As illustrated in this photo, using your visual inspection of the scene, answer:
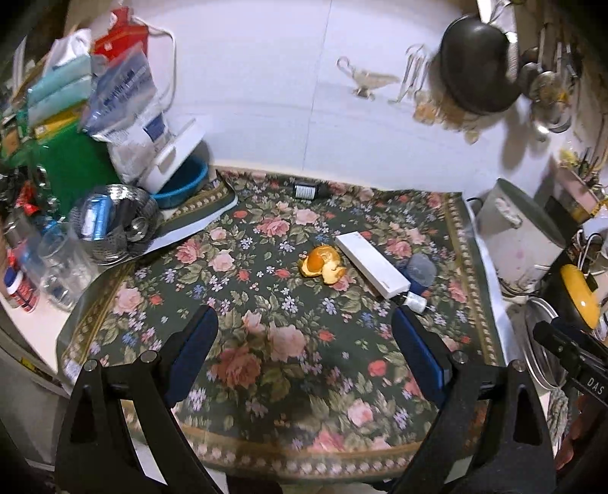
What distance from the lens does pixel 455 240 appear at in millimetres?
445

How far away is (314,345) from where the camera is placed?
0.964 ft

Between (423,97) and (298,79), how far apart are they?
0.867 feet

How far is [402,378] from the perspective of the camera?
26.7 centimetres

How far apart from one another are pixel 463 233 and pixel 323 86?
1.441ft

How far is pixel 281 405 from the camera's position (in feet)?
0.754

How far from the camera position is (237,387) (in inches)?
9.36

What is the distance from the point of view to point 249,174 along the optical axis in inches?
20.89

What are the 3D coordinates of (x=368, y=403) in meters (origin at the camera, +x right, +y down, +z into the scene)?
(0.083, 0.204, 0.240)

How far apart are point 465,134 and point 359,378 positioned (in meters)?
0.548

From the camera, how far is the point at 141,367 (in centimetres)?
6.0

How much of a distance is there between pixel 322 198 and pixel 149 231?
1.249ft

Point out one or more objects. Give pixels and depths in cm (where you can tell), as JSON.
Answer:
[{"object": "small dark bottle", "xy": [412, 301]}, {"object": "steel colander", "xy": [113, 220], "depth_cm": 31.6}, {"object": "green box", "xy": [72, 167]}, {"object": "black pan", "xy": [478, 68]}, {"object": "long white box", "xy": [372, 265], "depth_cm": 36.6}, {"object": "floral cloth", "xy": [288, 342], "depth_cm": 29.2}]

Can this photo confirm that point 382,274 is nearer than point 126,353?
No

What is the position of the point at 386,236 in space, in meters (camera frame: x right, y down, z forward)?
(0.178, -0.019, 0.480)

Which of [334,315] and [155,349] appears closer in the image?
[155,349]

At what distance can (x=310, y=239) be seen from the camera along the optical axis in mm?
439
